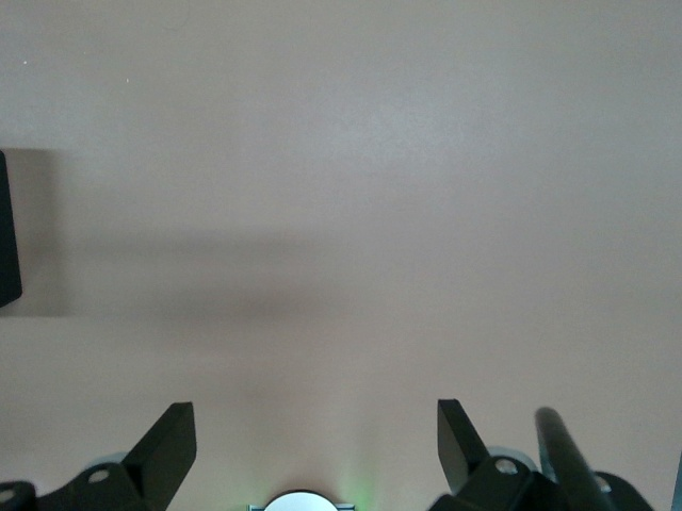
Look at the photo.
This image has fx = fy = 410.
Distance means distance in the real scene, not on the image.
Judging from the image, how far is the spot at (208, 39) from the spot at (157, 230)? about 0.283m
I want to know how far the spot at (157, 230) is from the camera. about 0.619m
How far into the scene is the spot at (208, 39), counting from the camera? about 0.570m
